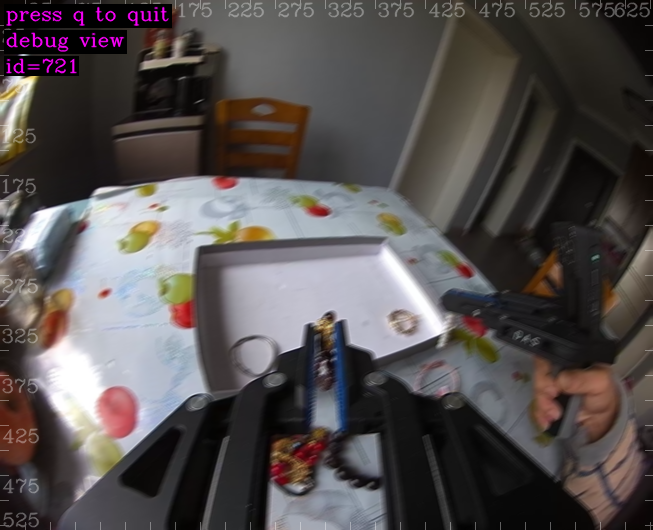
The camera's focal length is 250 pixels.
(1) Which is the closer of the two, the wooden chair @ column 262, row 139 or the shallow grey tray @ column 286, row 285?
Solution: the shallow grey tray
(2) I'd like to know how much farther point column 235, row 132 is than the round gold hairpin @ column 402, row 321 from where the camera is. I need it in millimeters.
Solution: ~617 mm
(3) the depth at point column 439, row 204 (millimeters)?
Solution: ~2355 mm
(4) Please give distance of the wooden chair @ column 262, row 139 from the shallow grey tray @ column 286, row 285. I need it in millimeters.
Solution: ~956 mm
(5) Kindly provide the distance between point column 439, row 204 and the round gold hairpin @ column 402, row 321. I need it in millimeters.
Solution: ~2409 mm
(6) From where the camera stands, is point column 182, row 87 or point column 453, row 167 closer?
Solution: point column 182, row 87
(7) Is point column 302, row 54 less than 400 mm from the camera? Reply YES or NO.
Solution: NO
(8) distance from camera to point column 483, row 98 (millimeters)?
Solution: ~1569 mm
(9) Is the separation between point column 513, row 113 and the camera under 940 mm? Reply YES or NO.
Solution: NO
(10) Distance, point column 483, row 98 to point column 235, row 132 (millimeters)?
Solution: ~2186 mm
